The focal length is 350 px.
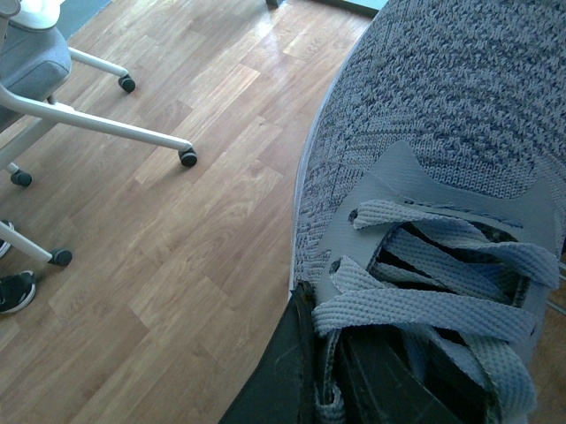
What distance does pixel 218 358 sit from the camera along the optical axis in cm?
73.4

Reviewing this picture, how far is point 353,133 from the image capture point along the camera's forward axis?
0.374ft

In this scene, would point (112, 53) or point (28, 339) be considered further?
point (112, 53)

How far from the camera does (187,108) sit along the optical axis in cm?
109.3

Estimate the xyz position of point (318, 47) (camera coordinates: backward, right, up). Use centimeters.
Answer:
(-106.2, 10.9, 51.5)

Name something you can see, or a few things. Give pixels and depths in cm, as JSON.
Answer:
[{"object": "wooden floor", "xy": [177, 238], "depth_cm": 89.0}]

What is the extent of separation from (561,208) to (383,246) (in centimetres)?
5.0

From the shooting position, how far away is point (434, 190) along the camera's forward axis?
9.2cm

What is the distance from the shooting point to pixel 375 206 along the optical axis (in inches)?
3.41

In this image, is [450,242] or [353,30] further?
[353,30]

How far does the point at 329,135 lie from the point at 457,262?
62 millimetres

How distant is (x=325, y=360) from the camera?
0.236 feet

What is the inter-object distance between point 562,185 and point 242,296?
2.392 ft

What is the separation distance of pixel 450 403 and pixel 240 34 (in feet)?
4.28

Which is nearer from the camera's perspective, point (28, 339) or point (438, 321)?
point (438, 321)

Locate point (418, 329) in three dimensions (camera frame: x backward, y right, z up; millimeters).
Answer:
(-74, 29, -24)

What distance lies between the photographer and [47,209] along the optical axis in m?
1.06

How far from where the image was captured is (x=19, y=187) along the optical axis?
1141mm
